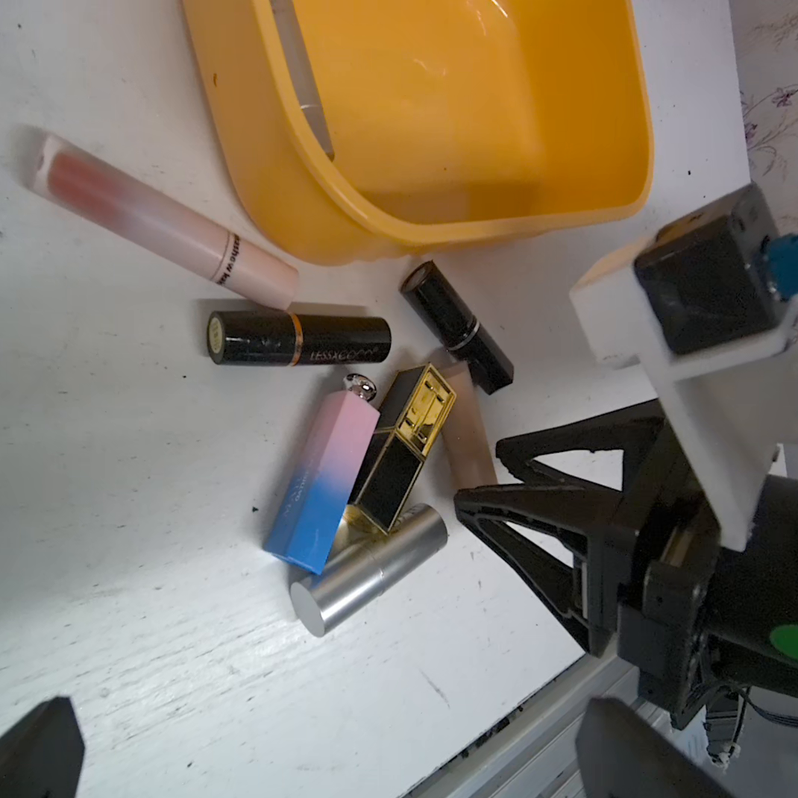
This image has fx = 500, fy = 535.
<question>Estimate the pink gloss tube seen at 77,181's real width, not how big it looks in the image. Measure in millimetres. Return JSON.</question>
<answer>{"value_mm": 18}</answer>
